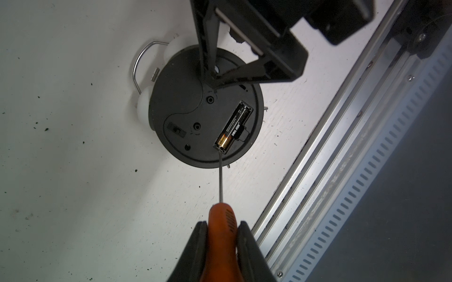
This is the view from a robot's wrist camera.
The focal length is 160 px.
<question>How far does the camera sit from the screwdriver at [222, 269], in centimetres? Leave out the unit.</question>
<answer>6.0</answer>
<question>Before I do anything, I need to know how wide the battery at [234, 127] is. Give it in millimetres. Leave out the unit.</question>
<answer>19</answer>
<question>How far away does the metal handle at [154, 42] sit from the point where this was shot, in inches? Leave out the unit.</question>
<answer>7.8</answer>
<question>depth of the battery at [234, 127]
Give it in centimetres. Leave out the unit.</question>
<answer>17.2</answer>
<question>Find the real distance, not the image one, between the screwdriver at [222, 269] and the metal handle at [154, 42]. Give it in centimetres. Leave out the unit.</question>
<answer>22.7</answer>
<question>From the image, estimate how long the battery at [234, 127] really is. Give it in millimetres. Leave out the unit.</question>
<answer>55</answer>
